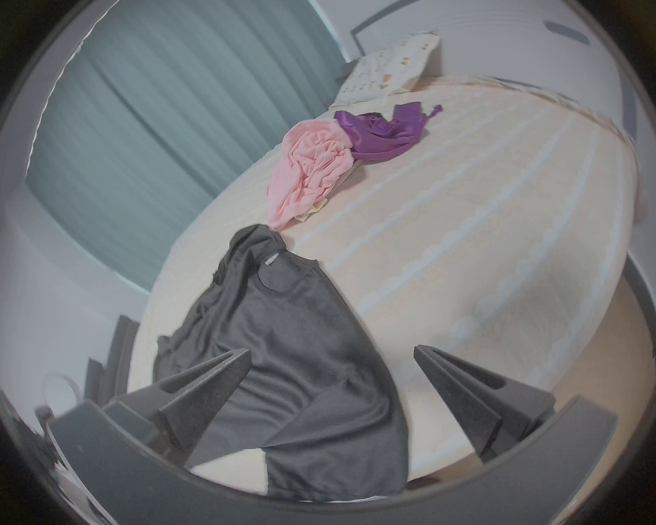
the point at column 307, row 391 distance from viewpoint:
15.1 cm
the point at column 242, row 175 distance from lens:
102.7 cm
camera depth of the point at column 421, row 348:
9.0 cm
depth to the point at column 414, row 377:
12.2 cm
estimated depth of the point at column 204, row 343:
27.0 cm
